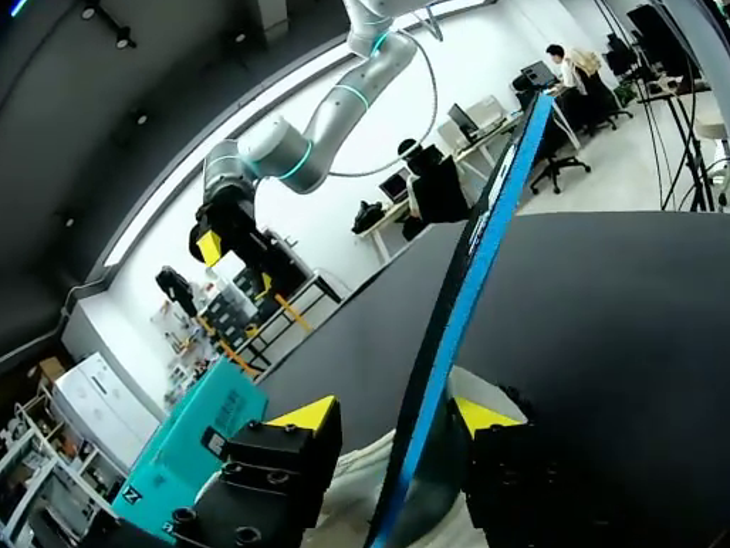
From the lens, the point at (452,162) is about 224.5 cm away.
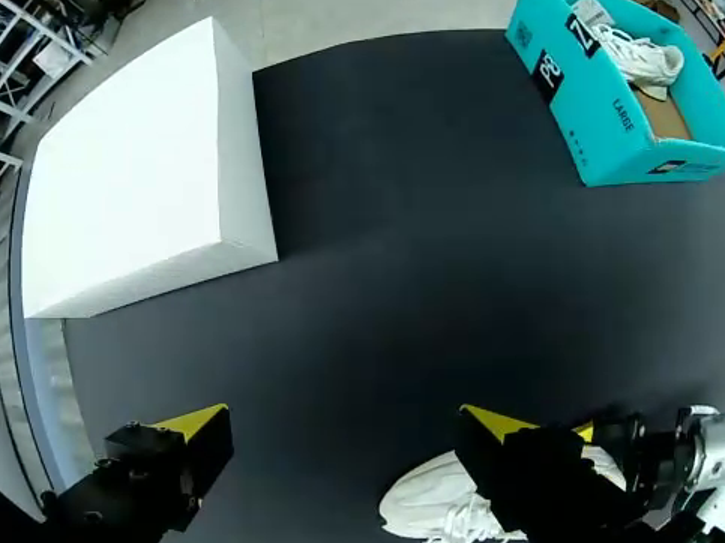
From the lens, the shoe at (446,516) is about 24.9 cm away.
